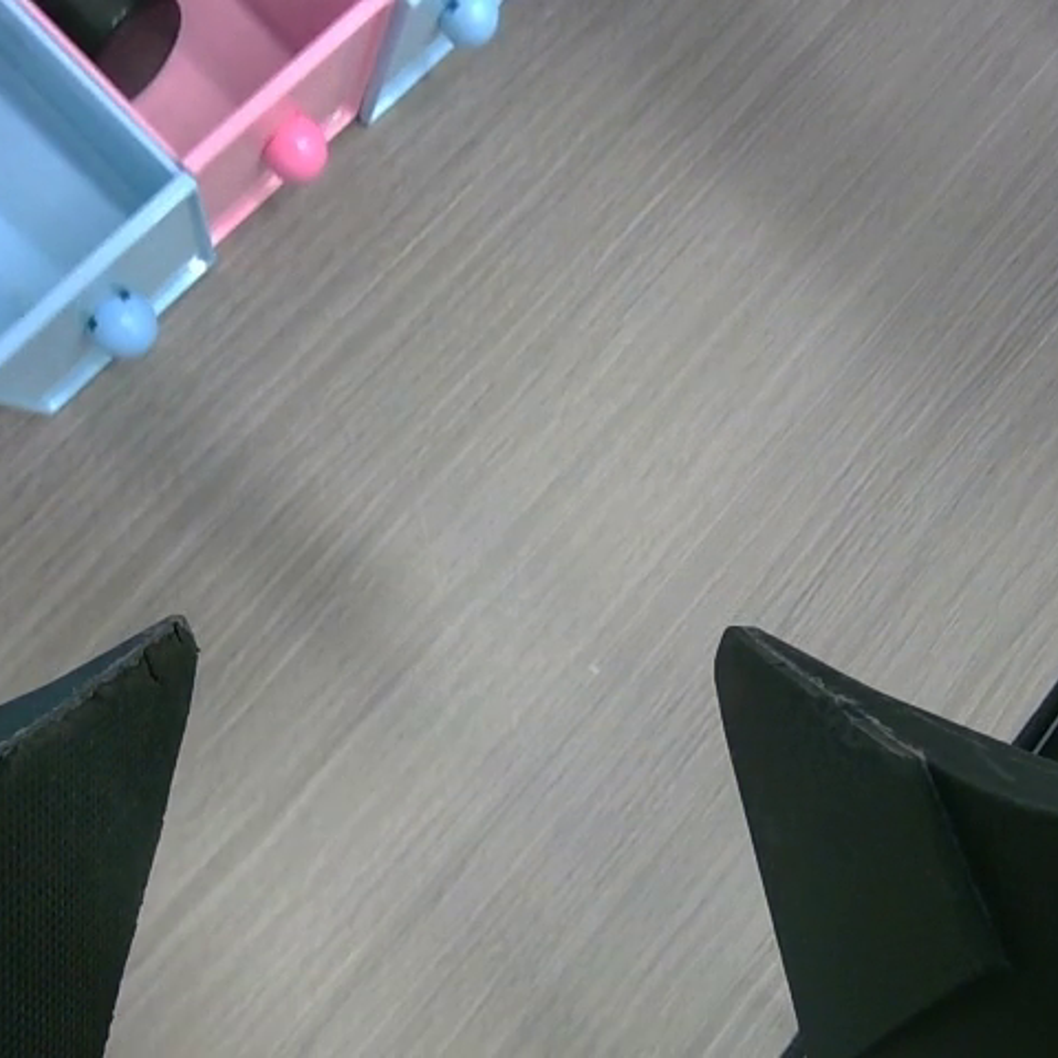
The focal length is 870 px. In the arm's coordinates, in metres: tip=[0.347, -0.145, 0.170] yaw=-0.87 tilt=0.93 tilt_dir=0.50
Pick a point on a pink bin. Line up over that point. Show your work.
Pink bin: at (225, 71)
Where the gripper would land: (356, 597)
Gap right in the picture ≈ -0.043 m
Gap up in the picture ≈ 0.174 m
Picture right, in the arm's axes = (cos(yaw), sin(yaw)) = (cos(-0.87), sin(-0.87)) = (0.645, -0.764)
Picture up, in the arm's axes = (-sin(yaw), cos(yaw)) = (0.764, 0.645)
Move = gap right × picture right + gap up × picture up = -0.043 × (0.645, -0.764) + 0.174 × (0.764, 0.645) = (0.105, 0.145) m
New position = tip + move = (0.347, -0.145) + (0.105, 0.145) = (0.452, 0.000) m
Distance to move = √(0.105² + 0.145²) = 0.179 m
Lined up before the move (within 0.02 m)? 0.179 ≥ 0.02, so no
